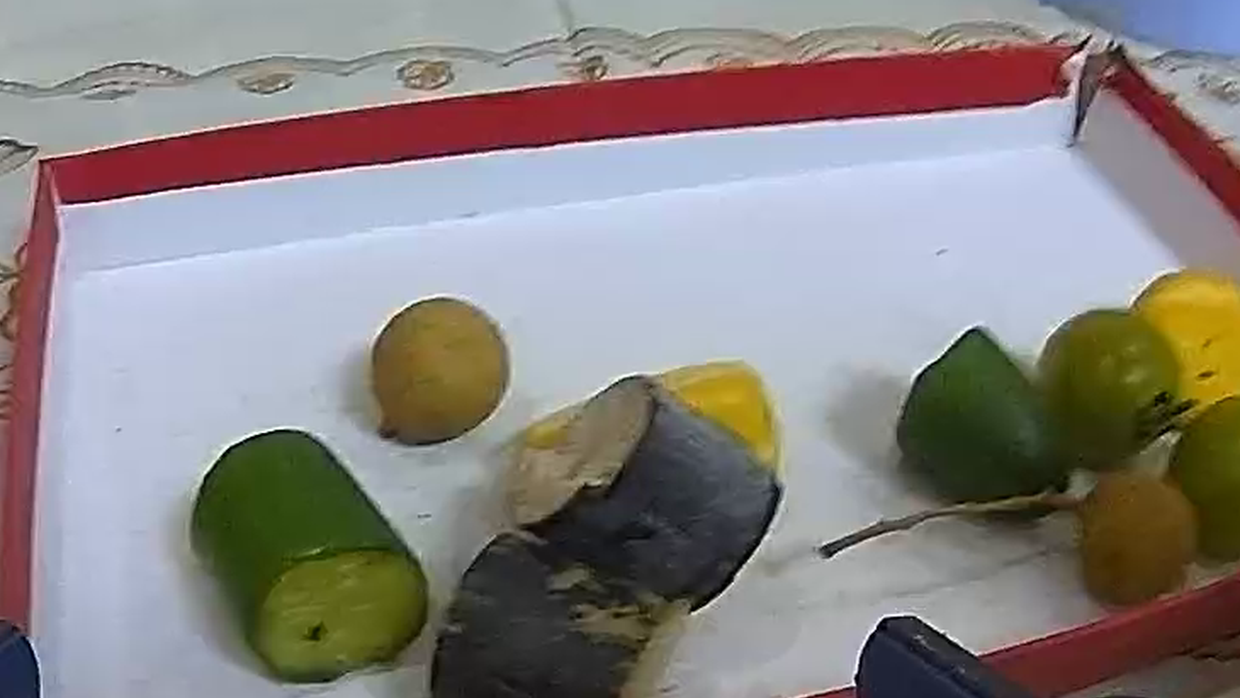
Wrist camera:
<question>If the yellow fruit near column 1206, row 333 gets towed away from the middle of the image, which side goes last, left or right?</question>
<answer>left</answer>
<question>Which way should the camera turn, right or left, for the small brown fruit near column 1135, row 537 to leave the frame before whatever is at the centre of the current view does?</question>
<answer>left</answer>
<question>Which side of the yellow fruit near column 1206, row 333 is the inner side, facing the tan round fruit near column 439, row 367, in the image, right or left?</question>
<answer>left</answer>
<question>To set a cup down as far from the small brown fruit near column 1135, row 537 as possible, which side of the image should it go on, right or left?</question>
<answer>left</answer>
<question>Scanning this photo from bottom to top, which do you reach first, the small brown fruit near column 1135, row 537 or the tan round fruit near column 439, row 367?</question>
<answer>the small brown fruit</answer>
